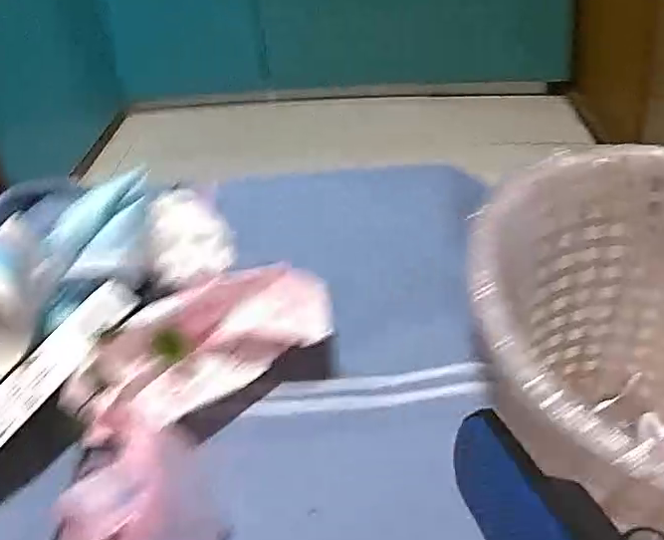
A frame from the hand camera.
What's the distance from my viewpoint to point (635, 130)?
=> around 119.2 cm
From the camera's viewpoint, is point (636, 481) closer in than point (59, 269)?
=> yes
which is deeper point (495, 453) or point (34, 309)
=> point (34, 309)
So how far away from us is point (249, 388) in this picture?
=> around 32.7 cm
